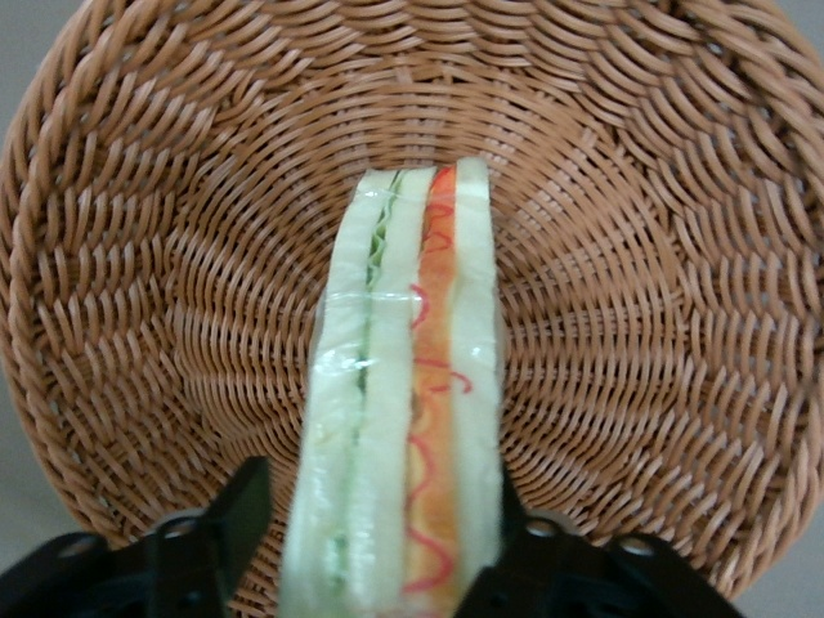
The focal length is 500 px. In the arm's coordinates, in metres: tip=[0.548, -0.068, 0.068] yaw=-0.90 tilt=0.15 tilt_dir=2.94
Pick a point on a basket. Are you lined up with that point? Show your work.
Basket: at (193, 258)
Going straight down, the gripper lands at: (401, 403)
Offset right in the picture: about -0.087 m
Offset up in the picture: about 0.063 m
Picture right, in the arm's axes = (cos(yaw), sin(yaw)) = (cos(-0.90), sin(-0.90)) = (0.622, -0.783)
Picture up, in the arm's axes = (-sin(yaw), cos(yaw)) = (0.783, 0.622)
Move = offset right * picture right + offset up * picture up = -0.087 * (0.622, -0.783) + 0.063 * (0.783, 0.622) = (-0.005, 0.107) m
Goal = tip + move = (0.548, -0.068) + (-0.005, 0.107) = (0.543, 0.039) m
Length of the move = sqrt((-0.005)^2 + 0.107^2) = 0.107 m
Lined up (within 0.02 m)? 0.107 >= 0.02, so no
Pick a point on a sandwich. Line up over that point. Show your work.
Sandwich: at (406, 386)
Going straight down, the gripper lands at: (401, 403)
Offset right in the picture: about 0.013 m
Offset up in the picture: about 0.043 m
Picture right, in the arm's axes = (cos(yaw), sin(yaw)) = (cos(-0.90), sin(-0.90)) = (0.622, -0.783)
Picture up, in the arm's axes = (-sin(yaw), cos(yaw)) = (0.783, 0.622)
Move = offset right * picture right + offset up * picture up = 0.013 * (0.622, -0.783) + 0.043 * (0.783, 0.622) = (0.042, 0.017) m
Goal = tip + move = (0.548, -0.068) + (0.042, 0.017) = (0.590, -0.051) m
Length of the move = sqrt(0.042^2 + 0.017^2) = 0.045 m
Lined up before the move (within 0.02 m)? 0.045 >= 0.02, so no
